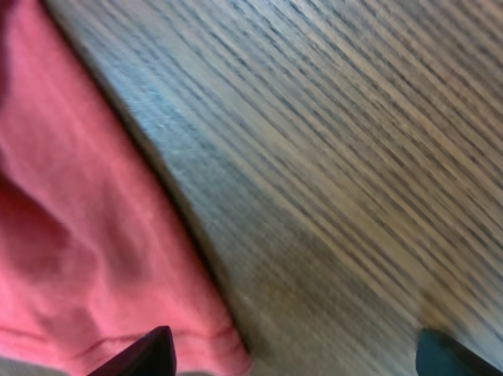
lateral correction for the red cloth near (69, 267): left
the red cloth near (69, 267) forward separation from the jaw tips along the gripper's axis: 0.04 m
